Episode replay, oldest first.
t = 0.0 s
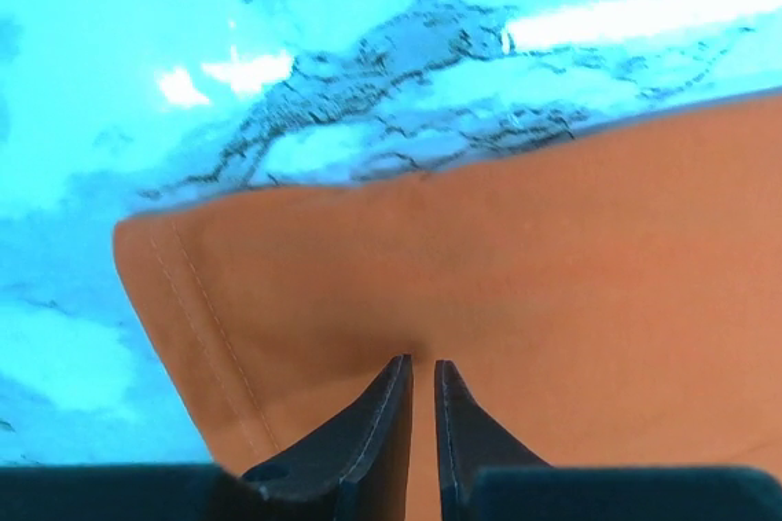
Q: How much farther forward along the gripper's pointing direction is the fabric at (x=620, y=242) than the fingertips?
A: 0.030 m
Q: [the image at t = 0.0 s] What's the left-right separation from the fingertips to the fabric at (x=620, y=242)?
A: right by 0.057 m
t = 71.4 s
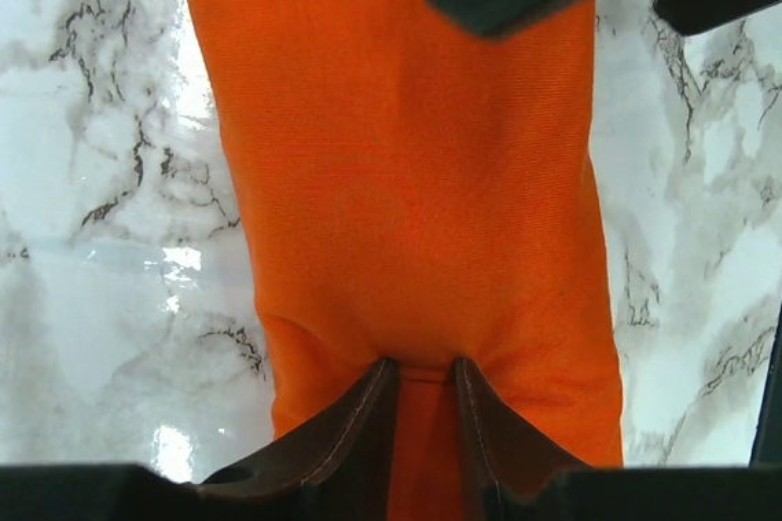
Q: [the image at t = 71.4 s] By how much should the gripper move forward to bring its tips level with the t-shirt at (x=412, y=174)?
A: 0.014 m
